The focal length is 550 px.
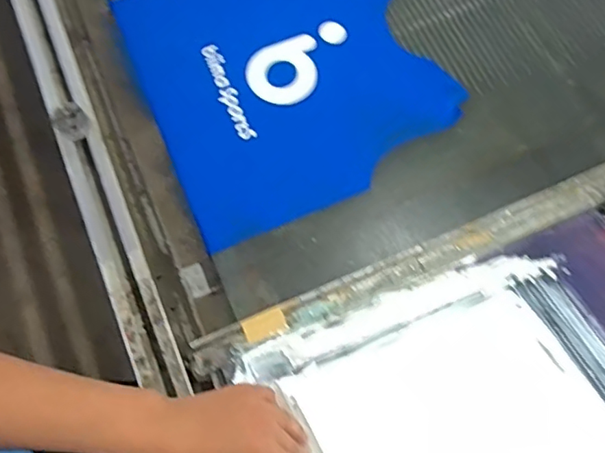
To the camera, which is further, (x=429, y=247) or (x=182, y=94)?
(x=182, y=94)

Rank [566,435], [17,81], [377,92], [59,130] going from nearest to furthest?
[566,435], [59,130], [377,92], [17,81]

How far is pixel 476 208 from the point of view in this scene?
0.694 meters

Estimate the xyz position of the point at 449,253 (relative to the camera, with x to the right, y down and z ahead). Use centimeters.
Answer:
(17.4, 3.1, 64.9)

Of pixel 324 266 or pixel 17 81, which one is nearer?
pixel 324 266

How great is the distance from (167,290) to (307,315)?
173 mm

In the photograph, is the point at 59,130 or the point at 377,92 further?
the point at 377,92

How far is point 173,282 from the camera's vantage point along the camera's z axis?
0.655m

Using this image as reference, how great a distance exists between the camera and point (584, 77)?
772mm

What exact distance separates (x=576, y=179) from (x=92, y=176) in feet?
1.980

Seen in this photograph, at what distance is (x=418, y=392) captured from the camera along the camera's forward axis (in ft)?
2.015

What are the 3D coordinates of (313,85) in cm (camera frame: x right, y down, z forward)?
(1.5, -19.4, 74.6)

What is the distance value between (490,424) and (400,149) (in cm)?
34.4

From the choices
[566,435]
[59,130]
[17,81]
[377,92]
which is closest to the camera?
[566,435]

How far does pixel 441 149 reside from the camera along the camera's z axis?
714 mm

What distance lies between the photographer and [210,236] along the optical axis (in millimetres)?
672

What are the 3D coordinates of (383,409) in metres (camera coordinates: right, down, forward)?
(0.090, 0.203, 0.608)

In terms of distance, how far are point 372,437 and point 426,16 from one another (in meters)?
0.579

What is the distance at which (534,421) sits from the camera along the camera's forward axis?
1.927 ft

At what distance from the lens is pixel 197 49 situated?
75.6cm

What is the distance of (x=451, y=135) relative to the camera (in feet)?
2.364

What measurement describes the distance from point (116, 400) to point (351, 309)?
286 millimetres

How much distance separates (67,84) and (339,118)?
0.354 m
